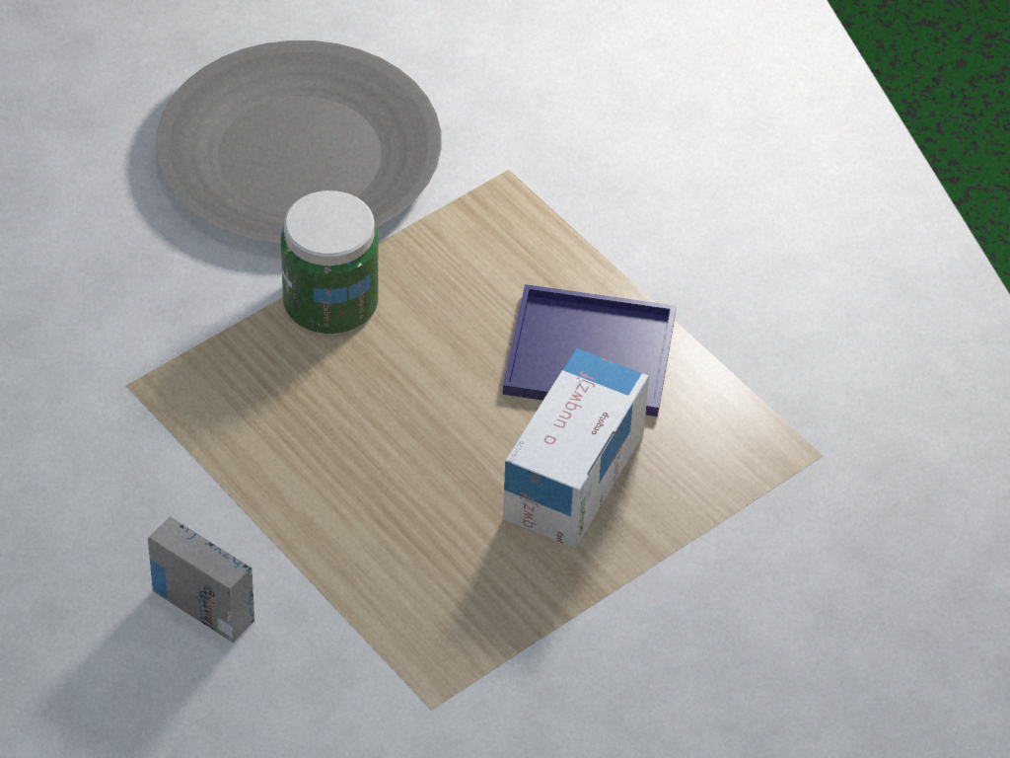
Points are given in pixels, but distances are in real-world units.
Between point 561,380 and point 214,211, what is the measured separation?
15.19 inches

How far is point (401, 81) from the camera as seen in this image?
289.0 cm

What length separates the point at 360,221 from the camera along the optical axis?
266.6cm

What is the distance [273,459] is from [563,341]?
274 millimetres

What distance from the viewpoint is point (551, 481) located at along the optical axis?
99.48 inches

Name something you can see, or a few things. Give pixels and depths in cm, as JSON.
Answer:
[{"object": "jar", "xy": [329, 263], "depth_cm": 264.8}, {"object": "plate", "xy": [296, 134], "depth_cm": 286.6}]

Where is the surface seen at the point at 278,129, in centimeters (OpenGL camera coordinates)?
(-20.4, 22.4, -286.9)

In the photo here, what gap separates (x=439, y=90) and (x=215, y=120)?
8.19 inches

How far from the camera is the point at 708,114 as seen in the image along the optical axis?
2.903 m

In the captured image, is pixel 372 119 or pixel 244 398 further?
pixel 372 119

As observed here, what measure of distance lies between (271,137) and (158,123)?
105 mm

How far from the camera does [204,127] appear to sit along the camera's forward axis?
9.387 ft

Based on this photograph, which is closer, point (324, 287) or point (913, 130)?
point (324, 287)

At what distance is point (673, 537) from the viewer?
101.87 inches

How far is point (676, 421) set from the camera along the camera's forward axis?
2.666m

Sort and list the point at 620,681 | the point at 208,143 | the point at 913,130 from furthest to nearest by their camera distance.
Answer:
1. the point at 913,130
2. the point at 208,143
3. the point at 620,681

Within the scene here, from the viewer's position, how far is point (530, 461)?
8.319 feet

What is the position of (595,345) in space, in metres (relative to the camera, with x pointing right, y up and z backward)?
(0.077, 0.028, -2.714)
